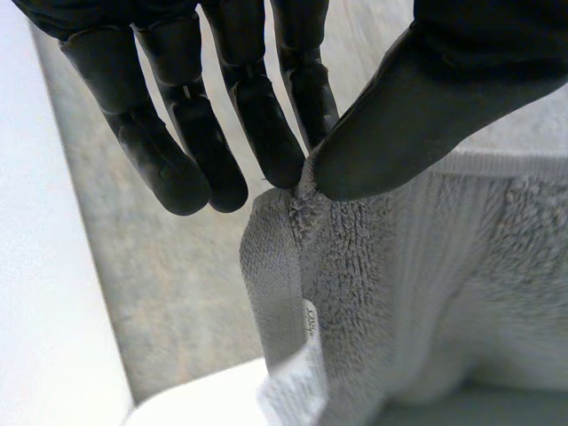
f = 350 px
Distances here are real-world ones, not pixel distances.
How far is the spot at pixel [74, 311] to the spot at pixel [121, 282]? The direct distance between the spot at pixel [74, 311] and the spot at pixel [121, 282] works out to 10.7 centimetres.
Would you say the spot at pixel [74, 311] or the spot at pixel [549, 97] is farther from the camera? Given the spot at pixel [74, 311] and the spot at pixel [549, 97], the farther one from the lens is the spot at pixel [549, 97].
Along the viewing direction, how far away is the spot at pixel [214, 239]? From the look of it, the spot at pixel [214, 239] is 61.5 centimetres from the camera.
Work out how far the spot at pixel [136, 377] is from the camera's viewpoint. In camera coordinates, the spot at pixel [136, 377] has a depth of 58.7 centimetres.
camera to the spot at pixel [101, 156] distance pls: The depth of the spot at pixel [101, 156] is 60.0 centimetres.
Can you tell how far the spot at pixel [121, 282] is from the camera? In this image, the depth of the spot at pixel [121, 282] is roughly 59.4 centimetres.
